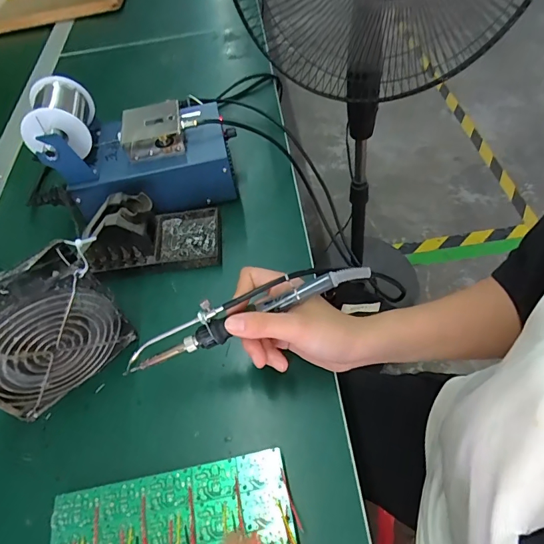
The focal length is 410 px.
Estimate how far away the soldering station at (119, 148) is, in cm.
47.6
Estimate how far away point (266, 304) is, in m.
0.317
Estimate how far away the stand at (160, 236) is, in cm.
44.7
